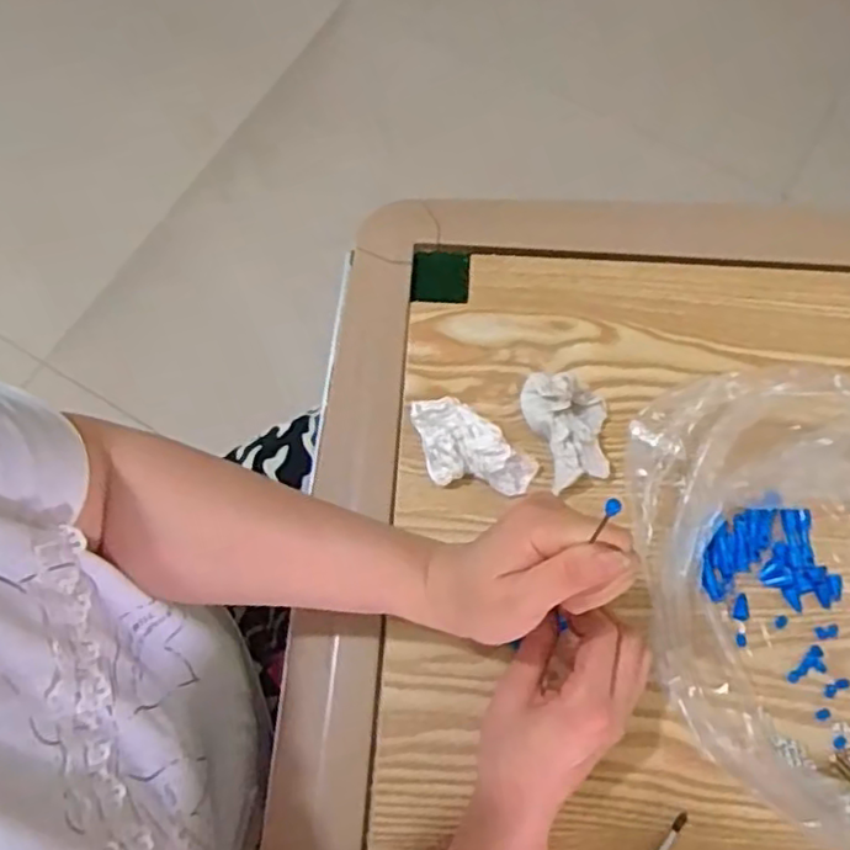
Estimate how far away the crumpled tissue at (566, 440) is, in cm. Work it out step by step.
Edge pixels: (532, 372), (568, 488)
True size ~ 7.9 cm
Size in the image = sqrt((568 - 532)**2 + (488 - 372)**2) = 121 px
Focal length ~ 790 px
Depth = focal length * true size / size in the image = 790 * 7.9 / 121 = 51.6 cm
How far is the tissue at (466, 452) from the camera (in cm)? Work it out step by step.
Edge pixels: (409, 406), (528, 488)
True size ~ 9.4 cm
Size in the image = sqrt((528 - 409)**2 + (488 - 406)**2) = 145 px
Depth = focal length * true size / size in the image = 790 * 9.4 / 145 = 51.2 cm
